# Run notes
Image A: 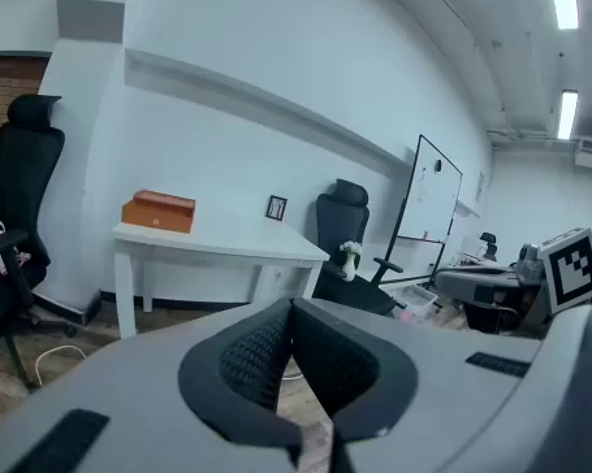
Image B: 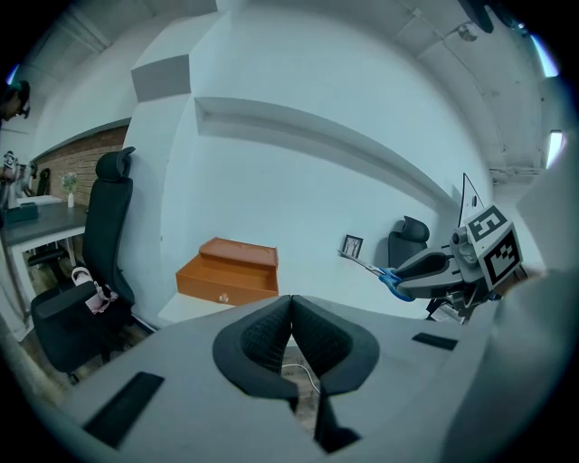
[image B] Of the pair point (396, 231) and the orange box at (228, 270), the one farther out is point (396, 231).
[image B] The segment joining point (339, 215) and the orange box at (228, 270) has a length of 758 millimetres.
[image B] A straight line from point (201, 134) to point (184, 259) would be 840 millimetres long.
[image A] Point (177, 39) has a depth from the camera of 628 millimetres.
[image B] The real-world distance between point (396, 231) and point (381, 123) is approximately 847 millimetres.
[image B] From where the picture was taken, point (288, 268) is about 590 millimetres away.
